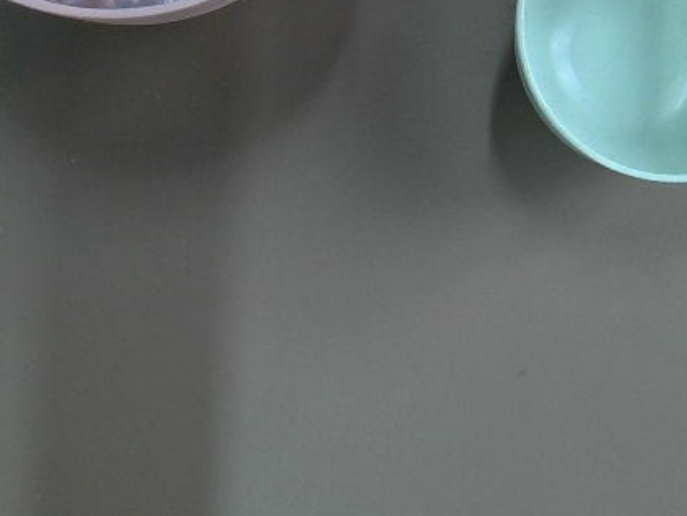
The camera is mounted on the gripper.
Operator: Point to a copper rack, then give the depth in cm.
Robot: No copper rack in view, so I can't say.
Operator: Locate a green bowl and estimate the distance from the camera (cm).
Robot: (x=674, y=22), 36.6 centimeters
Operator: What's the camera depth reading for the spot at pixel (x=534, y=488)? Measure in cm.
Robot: Judging by eye, the spot at pixel (x=534, y=488) is 38.3 centimeters from the camera.
